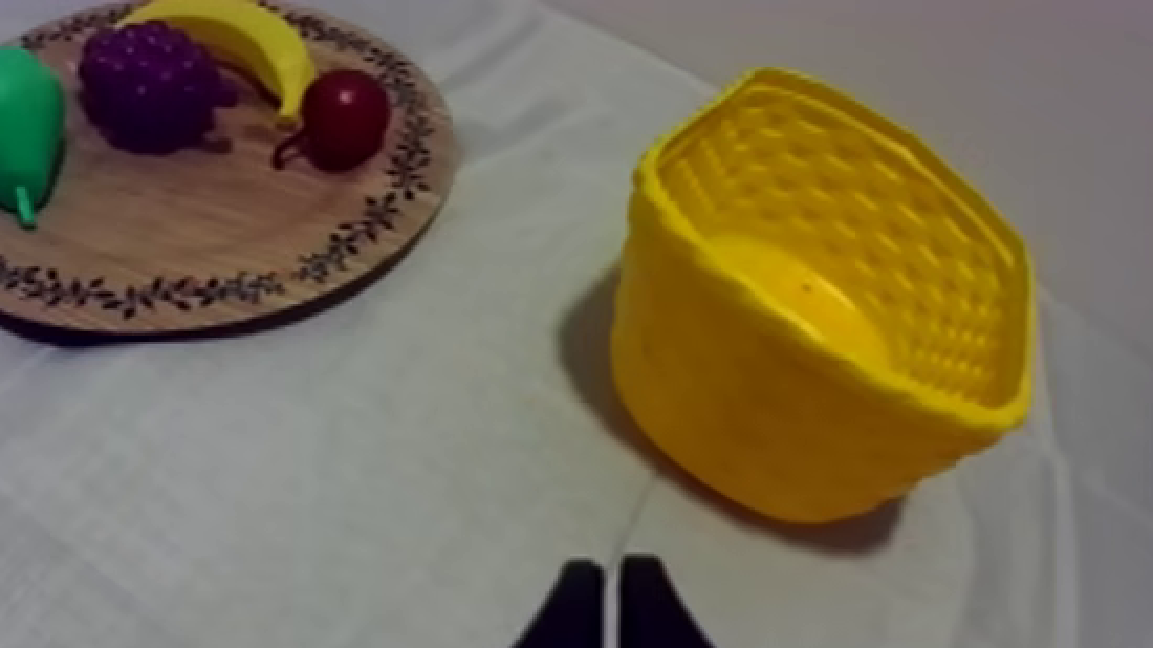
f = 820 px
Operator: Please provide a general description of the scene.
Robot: A yellow basket with a woven texture stands on a white cloth, with nothing evident inside it. To the left is a round wooden board with a dark leafy border, holding several colourful toy-like pieces of produce. The dark tips of a gripper are visible at the bottom edge.
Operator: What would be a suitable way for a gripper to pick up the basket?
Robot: Grasp its rim gently from above.
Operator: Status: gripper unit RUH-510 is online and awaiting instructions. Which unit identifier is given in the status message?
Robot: RUH-510
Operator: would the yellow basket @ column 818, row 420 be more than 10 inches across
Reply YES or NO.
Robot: NO
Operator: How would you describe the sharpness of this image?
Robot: The image is somewhat soft and blurry, with little fine detail.
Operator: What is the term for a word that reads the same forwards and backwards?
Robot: Such a word is called a palindrome.
